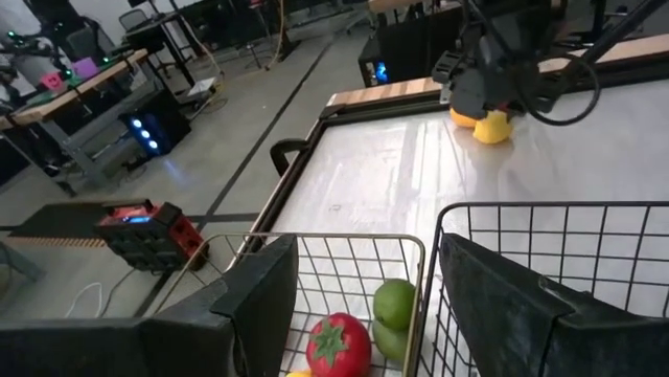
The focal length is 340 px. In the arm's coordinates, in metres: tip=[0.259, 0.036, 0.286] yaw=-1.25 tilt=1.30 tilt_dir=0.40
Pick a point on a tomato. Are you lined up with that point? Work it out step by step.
Tomato: pixel (340, 344)
Spot straight below the gripper: below the picture
Error right in the picture ≈ -0.074 m
Error up in the picture ≈ 0.104 m
Picture right, in the arm's axes = (cos(yaw), sin(yaw)) = (cos(-1.25), sin(-1.25)) = (0.315, -0.949)
Picture up, in the arm's axes = (-sin(yaw), cos(yaw)) = (0.949, 0.315)
Move = error right × picture right + error up × picture up = -0.074 × (0.315, -0.949) + 0.104 × (0.949, 0.315) = (0.075, 0.103) m
Goal = tip + move = (0.259, 0.036) + (0.075, 0.103) = (0.334, 0.139) m
Distance to move = √(0.075² + 0.103²) = 0.127 m
Lined up (within 0.02 m)? 0.127 ≥ 0.02, so no
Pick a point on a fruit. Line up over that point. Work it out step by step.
Fruit: pixel (393, 294)
Spot straight below the gripper: below the picture
Error right in the picture ≈ -0.014 m
Error up in the picture ≈ 0.141 m
Picture right, in the arm's axes = (cos(yaw), sin(yaw)) = (cos(-1.25), sin(-1.25)) = (0.315, -0.949)
Picture up, in the arm's axes = (-sin(yaw), cos(yaw)) = (0.949, 0.315)
Move = error right × picture right + error up × picture up = -0.014 × (0.315, -0.949) + 0.141 × (0.949, 0.315) = (0.129, 0.058) m
Goal = tip + move = (0.259, 0.036) + (0.129, 0.058) = (0.388, 0.094) m
Distance to move = √(0.129² + 0.058²) = 0.141 m
Lined up before the move (within 0.02 m)? 0.141 ≥ 0.02, so no
